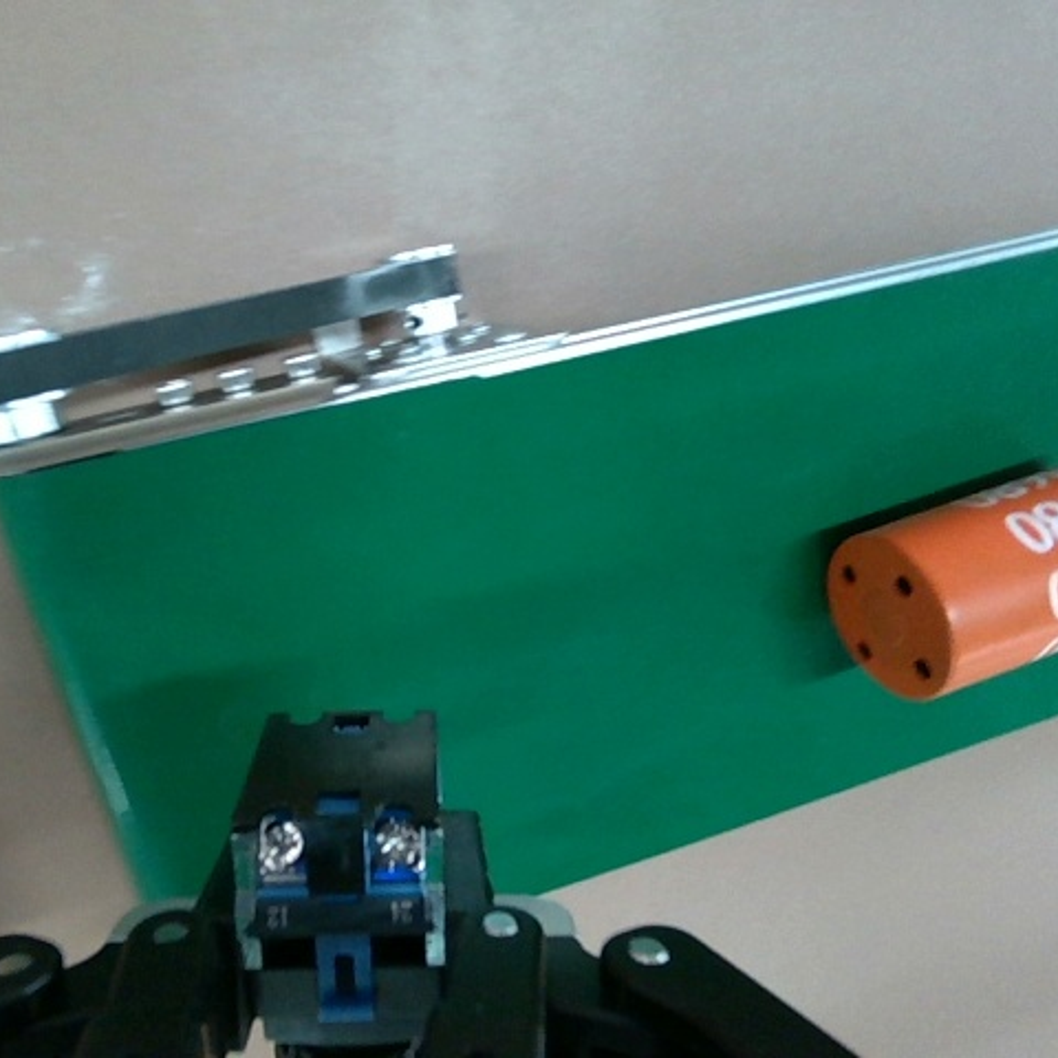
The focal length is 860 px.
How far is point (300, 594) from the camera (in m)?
0.20
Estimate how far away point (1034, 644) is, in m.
0.21
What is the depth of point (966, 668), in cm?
20.8
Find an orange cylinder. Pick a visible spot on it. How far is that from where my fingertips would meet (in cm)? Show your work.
Where the fingertips would meet: at (358, 861), depth ≈ 16.4 cm
Orange cylinder: at (990, 583), depth ≈ 20.5 cm
Ahead = object depth - fingertip depth = 20.5 - 16.4 = 4.1 cm
Right of the fingertips ≈ 15.1 cm
Down from the fingertips ≈ -5.1 cm
Total distance = √(ahead² + right² + down²) = √(4.1² + 15.1² + (-5.1)²) = 16.5 cm
